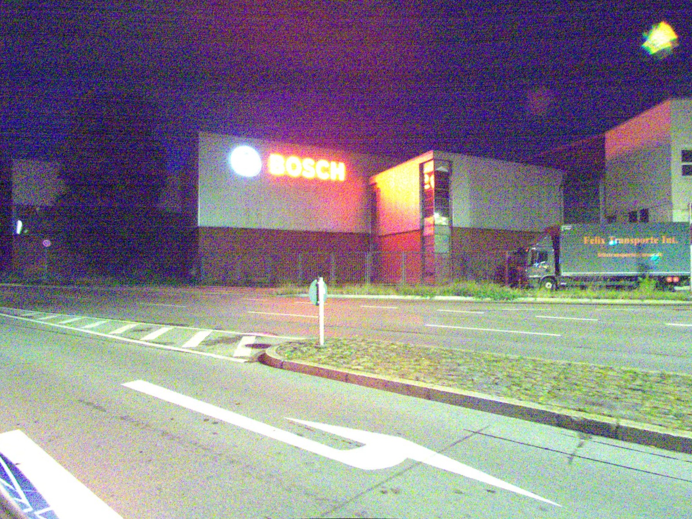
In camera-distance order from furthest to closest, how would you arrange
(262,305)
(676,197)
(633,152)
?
(633,152) > (676,197) > (262,305)

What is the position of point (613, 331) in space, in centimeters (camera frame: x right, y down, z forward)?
(586, 152, 939)

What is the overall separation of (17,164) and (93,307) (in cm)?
3608

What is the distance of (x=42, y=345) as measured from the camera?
27.0ft

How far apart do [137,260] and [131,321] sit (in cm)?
3829

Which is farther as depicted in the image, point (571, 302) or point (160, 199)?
point (160, 199)

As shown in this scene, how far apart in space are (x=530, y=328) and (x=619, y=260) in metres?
17.5

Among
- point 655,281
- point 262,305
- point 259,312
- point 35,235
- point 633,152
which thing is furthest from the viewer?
point 35,235

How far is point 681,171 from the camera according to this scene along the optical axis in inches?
1030

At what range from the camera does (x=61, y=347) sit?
26.3ft

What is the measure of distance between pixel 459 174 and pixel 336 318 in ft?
76.8

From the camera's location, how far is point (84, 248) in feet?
126

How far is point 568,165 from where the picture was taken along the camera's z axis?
3719 centimetres

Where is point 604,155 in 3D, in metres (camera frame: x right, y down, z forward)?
(19.87, -7.76, 32.86)

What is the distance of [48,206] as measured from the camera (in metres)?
42.8

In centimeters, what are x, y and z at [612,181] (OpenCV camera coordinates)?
(1992, -568, 3201)

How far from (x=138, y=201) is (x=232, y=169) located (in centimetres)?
939

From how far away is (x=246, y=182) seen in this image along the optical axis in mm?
35277

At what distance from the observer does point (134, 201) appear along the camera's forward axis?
3705 cm

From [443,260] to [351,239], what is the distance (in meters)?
10.3

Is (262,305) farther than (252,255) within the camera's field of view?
No

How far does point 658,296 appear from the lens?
717 inches

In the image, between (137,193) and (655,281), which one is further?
(137,193)
